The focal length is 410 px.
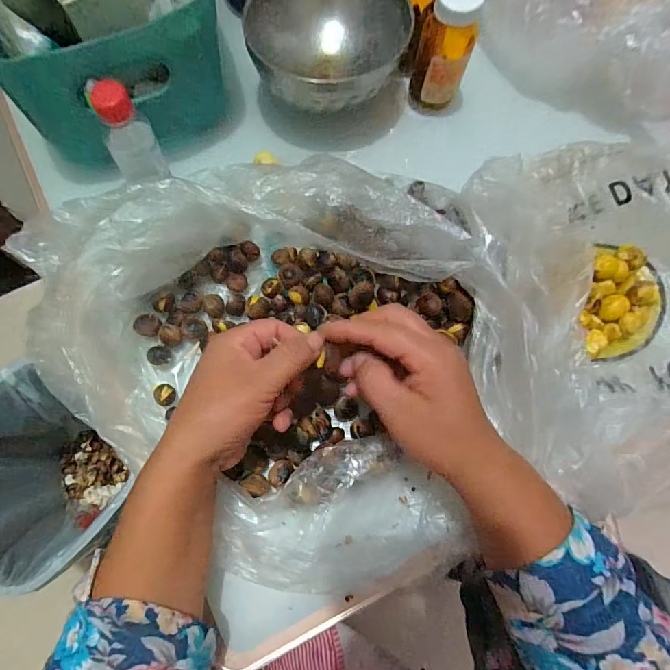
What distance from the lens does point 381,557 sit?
300 mm

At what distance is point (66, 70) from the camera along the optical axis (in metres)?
0.342

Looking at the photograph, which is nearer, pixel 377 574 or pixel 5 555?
pixel 377 574

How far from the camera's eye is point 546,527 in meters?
0.241

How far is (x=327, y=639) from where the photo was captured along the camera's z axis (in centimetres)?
40.0

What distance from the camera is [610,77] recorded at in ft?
1.441

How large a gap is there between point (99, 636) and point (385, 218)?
316 mm

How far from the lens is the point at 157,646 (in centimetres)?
20.6

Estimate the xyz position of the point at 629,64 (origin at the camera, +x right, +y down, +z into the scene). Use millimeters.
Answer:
(260, -239, 425)

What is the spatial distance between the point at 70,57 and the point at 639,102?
0.513 metres

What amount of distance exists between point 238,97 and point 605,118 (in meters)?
0.377

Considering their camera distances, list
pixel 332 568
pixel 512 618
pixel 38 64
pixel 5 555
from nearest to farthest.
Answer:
pixel 512 618
pixel 332 568
pixel 38 64
pixel 5 555

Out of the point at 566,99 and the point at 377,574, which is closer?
the point at 377,574

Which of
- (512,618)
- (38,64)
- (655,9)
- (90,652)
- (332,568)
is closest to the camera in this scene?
(90,652)

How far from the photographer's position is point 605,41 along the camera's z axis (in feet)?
1.385

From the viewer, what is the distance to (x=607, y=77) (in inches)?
17.34

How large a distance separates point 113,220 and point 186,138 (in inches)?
6.43

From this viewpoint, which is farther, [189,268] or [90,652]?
[189,268]

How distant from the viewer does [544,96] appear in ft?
1.589

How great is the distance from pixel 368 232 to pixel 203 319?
0.536 feet

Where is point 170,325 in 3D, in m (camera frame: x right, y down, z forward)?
(-0.146, -0.008, 0.349)

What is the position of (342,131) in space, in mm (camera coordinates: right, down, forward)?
(4, -229, 495)

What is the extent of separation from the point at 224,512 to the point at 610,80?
523 mm
